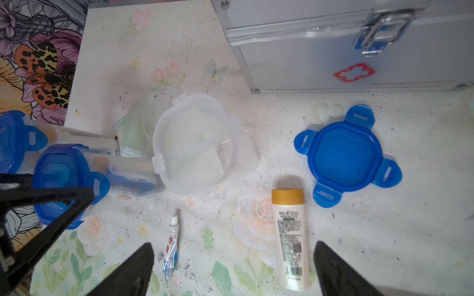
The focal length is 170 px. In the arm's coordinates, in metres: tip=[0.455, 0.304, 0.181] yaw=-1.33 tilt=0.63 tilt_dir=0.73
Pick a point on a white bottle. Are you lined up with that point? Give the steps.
White bottle: pixel (287, 199)
Spot straight below the gripper: (269, 198)
Offset right in the image ~ 0.026 m
Offset up in the image ~ 0.004 m
Image right, in the arm's axes = (cos(yaw), sin(yaw)) = (cos(-1.33), sin(-1.33)) = (0.238, -0.971)
Image up, in the arm's axes = (-sin(yaw), cos(yaw)) = (0.971, 0.238)
Move = offset right * image right + offset up * image up = 0.026 * (0.238, -0.971) + 0.004 * (0.971, 0.238) = (0.010, -0.024) m
Target = tip + move = (0.455, 0.304) + (0.010, -0.024) = (0.465, 0.280) m
Length of the move = sqrt(0.010**2 + (-0.024)**2) = 0.026 m
Lined up (within 0.02 m)? 0.026 >= 0.02, so no
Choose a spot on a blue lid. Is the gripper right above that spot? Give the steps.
Blue lid: pixel (348, 163)
Spot straight below the gripper: (269, 198)
Offset right in the image ~ 0.104 m
Offset up in the image ~ 0.050 m
Image right, in the arm's axes = (cos(yaw), sin(yaw)) = (cos(-1.33), sin(-1.33)) = (0.238, -0.971)
Image up, in the arm's axes = (-sin(yaw), cos(yaw)) = (0.971, 0.238)
Move = offset right * image right + offset up * image up = 0.104 * (0.238, -0.971) + 0.050 * (0.971, 0.238) = (0.073, -0.089) m
Target = tip + move = (0.455, 0.304) + (0.073, -0.089) = (0.528, 0.215) m
Length of the move = sqrt(0.073**2 + (-0.089)**2) = 0.115 m
Lined up (within 0.02 m)? 0.115 >= 0.02, so no
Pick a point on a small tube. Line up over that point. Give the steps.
Small tube: pixel (171, 248)
Spot straight below the gripper: (269, 198)
Offset right in the image ~ -0.164 m
Offset up in the image ~ -0.083 m
Image right, in the arm's axes = (cos(yaw), sin(yaw)) = (cos(-1.33), sin(-1.33)) = (0.238, -0.971)
Image up, in the arm's axes = (-sin(yaw), cos(yaw)) = (0.971, 0.238)
Move = offset right * image right + offset up * image up = -0.164 * (0.238, -0.971) + (-0.083) * (0.971, 0.238) = (-0.120, 0.139) m
Target = tip + move = (0.455, 0.304) + (-0.120, 0.139) = (0.335, 0.443) m
Length of the move = sqrt((-0.120)**2 + 0.139**2) = 0.184 m
Lined up to begin with (within 0.02 m)? 0.184 >= 0.02, so no
